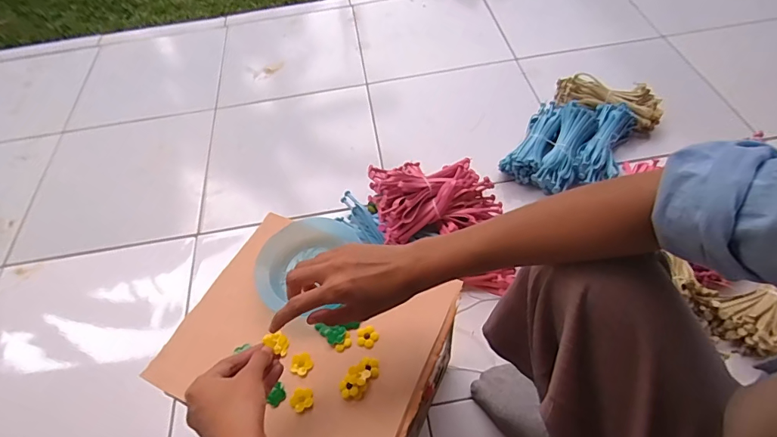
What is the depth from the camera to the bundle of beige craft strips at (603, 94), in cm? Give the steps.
Edge pixels: (558, 79), (662, 115)
Actual size across the view ≈ 24.6 cm
Apparent size = √((662 − 558)² + (115 − 79)²) = 110 px
Focal length ≈ 430 px
Depth = focal length × actual size ÷ apparent size = 430 × 24.6 ÷ 110 = 96.2 cm
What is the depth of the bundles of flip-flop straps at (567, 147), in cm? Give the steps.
Edge pixels: (499, 164), (619, 164)
Actual size across the view ≈ 24.8 cm
Apparent size = 619 − 499 = 120 px
Depth = focal length × actual size ÷ apparent size = 430 × 24.8 ÷ 120 = 88.9 cm
